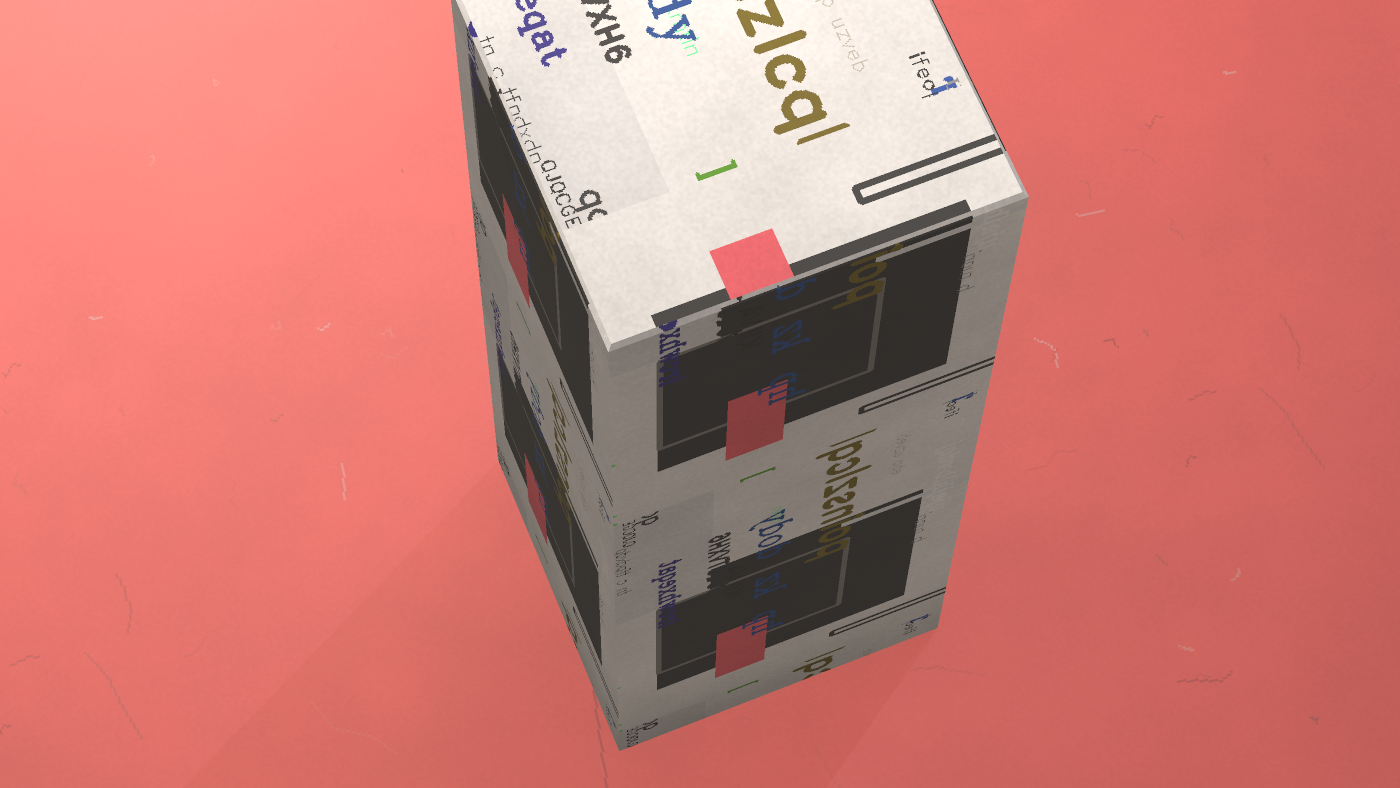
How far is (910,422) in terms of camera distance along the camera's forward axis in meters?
0.652

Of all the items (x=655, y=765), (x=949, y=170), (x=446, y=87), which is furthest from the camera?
(x=446, y=87)

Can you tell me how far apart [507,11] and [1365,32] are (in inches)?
11.39

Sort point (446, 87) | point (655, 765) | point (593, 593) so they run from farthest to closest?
point (446, 87) > point (655, 765) > point (593, 593)

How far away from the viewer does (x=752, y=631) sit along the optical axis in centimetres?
72.3

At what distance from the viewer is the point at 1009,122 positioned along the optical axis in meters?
0.814

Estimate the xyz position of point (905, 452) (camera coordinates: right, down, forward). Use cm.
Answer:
(3.6, 1.0, 66.5)

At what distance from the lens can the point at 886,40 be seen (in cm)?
59.1

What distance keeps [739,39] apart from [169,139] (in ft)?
0.817

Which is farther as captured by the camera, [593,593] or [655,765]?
[655,765]

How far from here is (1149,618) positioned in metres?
0.771

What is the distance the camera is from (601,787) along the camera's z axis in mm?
756

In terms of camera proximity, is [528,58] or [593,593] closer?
[528,58]

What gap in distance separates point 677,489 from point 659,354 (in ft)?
0.199

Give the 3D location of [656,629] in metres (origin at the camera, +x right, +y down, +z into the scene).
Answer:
(-0.008, 0.043, 0.699)

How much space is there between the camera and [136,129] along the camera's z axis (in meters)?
0.811

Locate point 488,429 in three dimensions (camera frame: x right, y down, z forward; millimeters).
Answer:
(-44, 7, 785)

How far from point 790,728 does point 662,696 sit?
1.42 inches

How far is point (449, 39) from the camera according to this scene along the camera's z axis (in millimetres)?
820

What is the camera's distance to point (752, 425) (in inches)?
24.54

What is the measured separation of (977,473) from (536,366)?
0.149 metres

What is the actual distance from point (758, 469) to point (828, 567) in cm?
6.7
